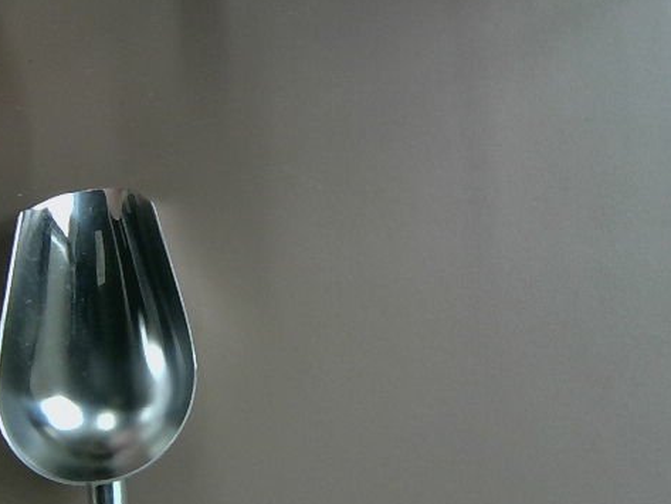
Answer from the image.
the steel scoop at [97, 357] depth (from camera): 32.3 cm
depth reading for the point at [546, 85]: 36.7 cm
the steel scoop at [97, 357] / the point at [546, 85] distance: 28.0 cm
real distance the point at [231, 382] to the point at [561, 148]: 22.1 cm
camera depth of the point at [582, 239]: 36.9 cm
